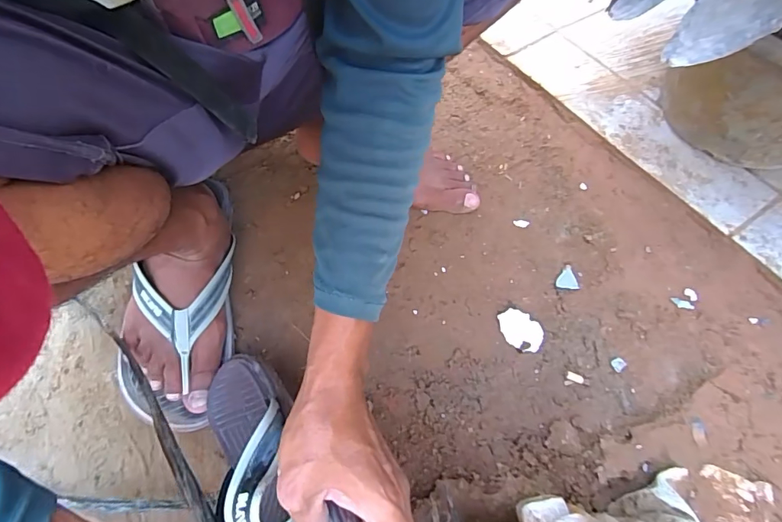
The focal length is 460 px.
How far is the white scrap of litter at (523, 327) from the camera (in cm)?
52.2
